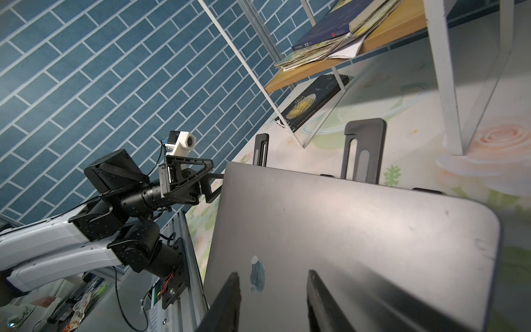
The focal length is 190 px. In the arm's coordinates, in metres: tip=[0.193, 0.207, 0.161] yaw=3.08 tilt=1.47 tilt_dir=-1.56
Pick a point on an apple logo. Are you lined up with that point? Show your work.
Apple logo: at (257, 265)
Going straight down, the gripper lands: below the picture
Offset right in the picture ≈ -0.065 m
Offset up in the picture ≈ 0.063 m
Picture right, in the arm's axes = (cos(yaw), sin(yaw)) = (cos(3.08), sin(3.08)) = (-0.998, 0.062)
Picture up, in the arm's axes = (-sin(yaw), cos(yaw)) = (-0.062, -0.998)
Move = offset right × picture right + offset up × picture up = -0.065 × (-0.998, 0.062) + 0.063 × (-0.062, -0.998) = (0.061, -0.067) m
New position = tip + move = (0.193, 0.207) + (0.061, -0.067) = (0.254, 0.140) m
Length of the move = √(0.061² + (-0.067)²) = 0.091 m
Lined up (within 0.02 m)? 0.091 ≥ 0.02, so no
